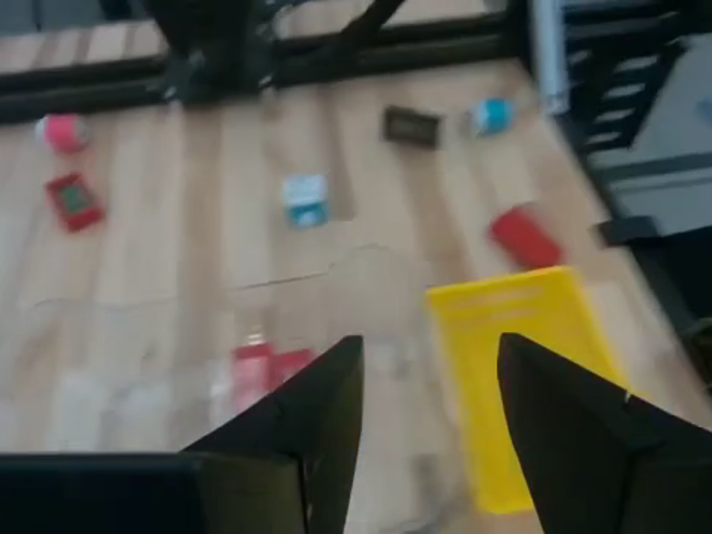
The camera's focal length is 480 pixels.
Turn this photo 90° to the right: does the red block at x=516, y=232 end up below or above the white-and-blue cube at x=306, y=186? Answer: below
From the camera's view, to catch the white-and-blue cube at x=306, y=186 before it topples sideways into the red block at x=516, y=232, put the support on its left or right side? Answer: right
